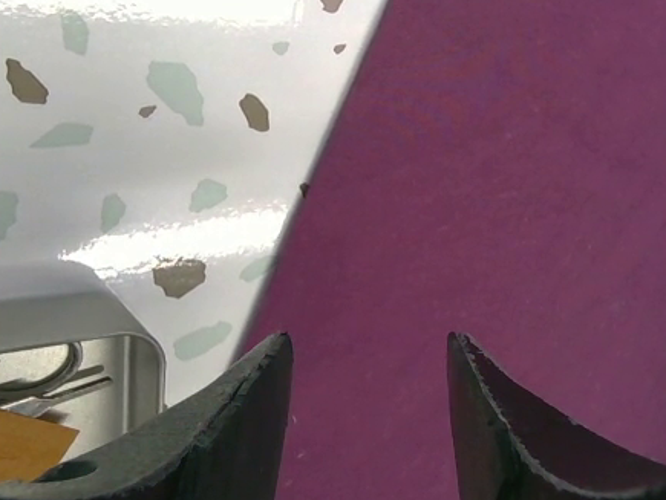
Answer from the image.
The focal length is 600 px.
Euclidean distance the surface at (302, 165) to the surface at (282, 112)	2.1 cm.
the surface at (302, 165) z-depth	21.6 cm.
depth to the surface at (628, 279)	38.4 cm.
farther from lens, the surface at (17, 447) or the surface at (274, 295)	The surface at (274, 295).
